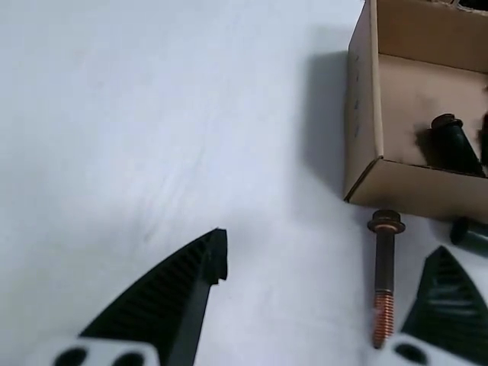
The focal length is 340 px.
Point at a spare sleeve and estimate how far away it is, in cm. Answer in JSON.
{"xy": [472, 234], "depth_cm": 19.6}
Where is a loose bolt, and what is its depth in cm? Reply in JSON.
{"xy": [383, 275], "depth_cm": 18.5}
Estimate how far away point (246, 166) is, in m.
0.226
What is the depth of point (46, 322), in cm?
16.9
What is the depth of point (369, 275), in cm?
19.4
